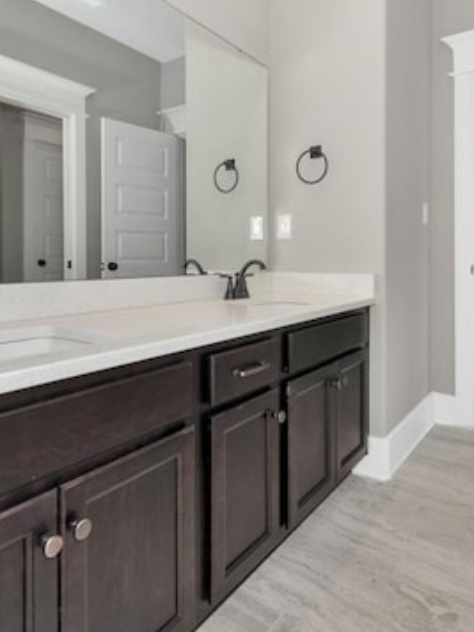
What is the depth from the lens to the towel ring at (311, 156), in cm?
237.9
